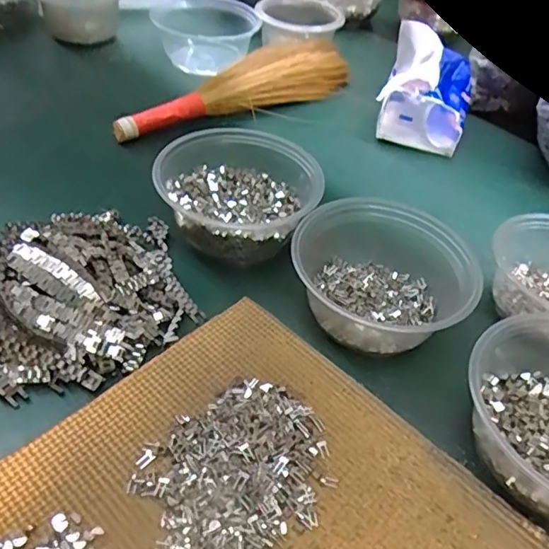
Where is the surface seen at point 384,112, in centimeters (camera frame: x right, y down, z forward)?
(12.0, -17.8, 59.6)

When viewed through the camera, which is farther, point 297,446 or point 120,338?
point 120,338

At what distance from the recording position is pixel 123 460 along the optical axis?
31.4 centimetres

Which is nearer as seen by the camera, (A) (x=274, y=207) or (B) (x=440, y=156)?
(A) (x=274, y=207)

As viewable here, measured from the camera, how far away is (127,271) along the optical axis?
391 millimetres

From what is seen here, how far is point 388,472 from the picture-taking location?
33.0 centimetres

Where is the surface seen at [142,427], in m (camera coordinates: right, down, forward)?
(-0.080, 0.093, 0.331)

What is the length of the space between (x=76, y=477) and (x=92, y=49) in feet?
1.859

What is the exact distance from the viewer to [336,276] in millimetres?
432

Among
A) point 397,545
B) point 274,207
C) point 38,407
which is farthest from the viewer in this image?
point 274,207

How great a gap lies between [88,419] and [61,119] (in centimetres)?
41.6

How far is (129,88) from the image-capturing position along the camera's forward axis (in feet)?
2.325

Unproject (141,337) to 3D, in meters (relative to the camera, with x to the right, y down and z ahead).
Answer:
(-0.091, 0.043, 0.374)

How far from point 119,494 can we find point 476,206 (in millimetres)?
437

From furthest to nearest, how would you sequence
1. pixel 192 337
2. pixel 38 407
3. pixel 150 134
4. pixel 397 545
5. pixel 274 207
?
pixel 150 134 → pixel 274 207 → pixel 192 337 → pixel 38 407 → pixel 397 545

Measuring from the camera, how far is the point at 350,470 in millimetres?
328

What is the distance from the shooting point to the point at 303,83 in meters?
0.635

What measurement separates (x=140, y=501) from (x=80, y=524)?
3.2 centimetres

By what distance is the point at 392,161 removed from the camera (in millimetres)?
606

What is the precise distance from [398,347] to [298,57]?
0.389 metres

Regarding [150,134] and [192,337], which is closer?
[192,337]

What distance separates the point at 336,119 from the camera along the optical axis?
2.123ft

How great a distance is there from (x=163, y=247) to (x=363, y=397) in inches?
7.80
